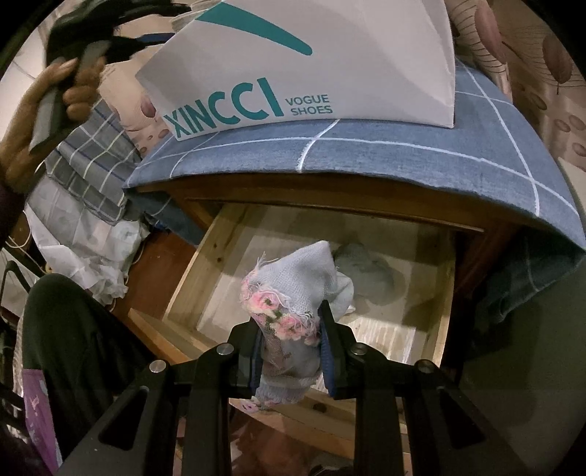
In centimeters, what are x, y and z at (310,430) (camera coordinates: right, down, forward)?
(1.3, 13.2, 12.4)

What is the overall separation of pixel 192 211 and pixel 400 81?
34.2 cm

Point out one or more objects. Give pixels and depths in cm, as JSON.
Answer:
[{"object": "blue checked cloth", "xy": [366, 153], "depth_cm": 10.0}, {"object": "open drawer", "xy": [217, 253], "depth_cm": 37.9}]

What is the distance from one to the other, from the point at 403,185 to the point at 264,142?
3.60 inches

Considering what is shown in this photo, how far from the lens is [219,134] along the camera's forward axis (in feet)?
0.623

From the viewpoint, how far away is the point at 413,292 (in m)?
0.268

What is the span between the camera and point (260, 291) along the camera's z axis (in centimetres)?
10.1

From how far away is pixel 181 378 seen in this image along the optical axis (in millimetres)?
65

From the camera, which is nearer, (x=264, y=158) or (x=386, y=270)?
(x=264, y=158)

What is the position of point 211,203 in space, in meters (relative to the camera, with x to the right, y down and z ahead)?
(-0.139, -0.078, 0.369)

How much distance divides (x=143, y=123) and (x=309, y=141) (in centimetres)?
76.3

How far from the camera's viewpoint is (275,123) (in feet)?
0.530

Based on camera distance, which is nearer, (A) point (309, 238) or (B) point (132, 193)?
(B) point (132, 193)

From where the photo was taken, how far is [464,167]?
7.8cm

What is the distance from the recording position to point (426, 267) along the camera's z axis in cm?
27.6

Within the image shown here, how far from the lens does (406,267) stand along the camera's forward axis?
0.289 metres

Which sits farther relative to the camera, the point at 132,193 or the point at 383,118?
the point at 132,193

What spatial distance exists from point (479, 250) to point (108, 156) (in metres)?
1.166
